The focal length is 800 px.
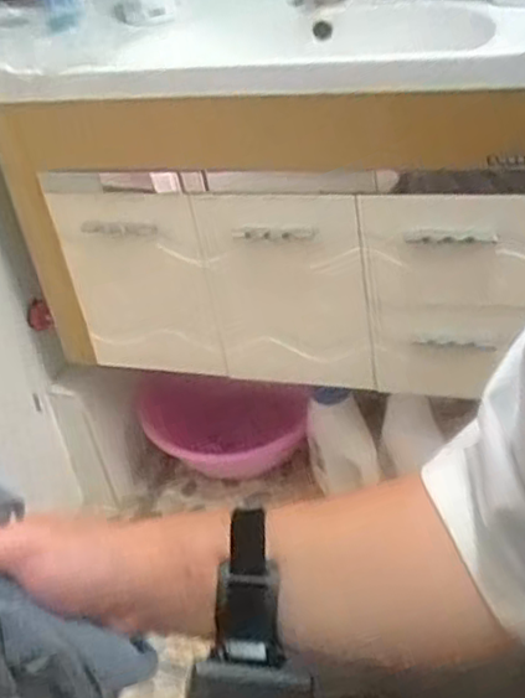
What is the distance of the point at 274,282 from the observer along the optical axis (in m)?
1.024

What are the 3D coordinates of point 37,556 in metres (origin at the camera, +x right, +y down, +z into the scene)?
(-0.122, 0.111, 0.456)

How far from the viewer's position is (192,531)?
490 millimetres

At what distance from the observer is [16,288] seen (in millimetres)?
1267

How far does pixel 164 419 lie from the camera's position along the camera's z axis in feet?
4.837

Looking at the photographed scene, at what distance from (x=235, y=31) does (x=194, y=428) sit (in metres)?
0.731

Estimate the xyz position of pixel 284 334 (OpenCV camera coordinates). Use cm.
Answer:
(3.0, -2.1, 107.8)

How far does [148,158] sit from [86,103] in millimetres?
99

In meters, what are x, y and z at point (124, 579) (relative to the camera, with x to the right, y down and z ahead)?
(-0.077, 0.128, 0.470)

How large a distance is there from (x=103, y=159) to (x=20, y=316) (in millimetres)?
390

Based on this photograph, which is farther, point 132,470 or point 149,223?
point 132,470

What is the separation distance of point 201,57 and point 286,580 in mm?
970

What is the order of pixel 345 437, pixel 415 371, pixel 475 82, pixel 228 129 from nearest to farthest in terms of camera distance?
1. pixel 475 82
2. pixel 228 129
3. pixel 415 371
4. pixel 345 437

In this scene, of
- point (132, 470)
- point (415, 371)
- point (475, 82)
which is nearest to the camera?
point (475, 82)

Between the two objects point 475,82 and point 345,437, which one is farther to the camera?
point 345,437

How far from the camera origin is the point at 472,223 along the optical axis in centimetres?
88.8

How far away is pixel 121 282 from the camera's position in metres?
1.108

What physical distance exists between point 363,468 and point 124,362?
1.316 ft

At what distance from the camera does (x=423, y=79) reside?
0.794 meters

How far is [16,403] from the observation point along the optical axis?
1.293 metres

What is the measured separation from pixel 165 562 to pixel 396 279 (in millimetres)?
563

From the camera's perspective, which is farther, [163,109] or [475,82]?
[163,109]

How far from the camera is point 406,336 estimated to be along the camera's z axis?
3.298ft
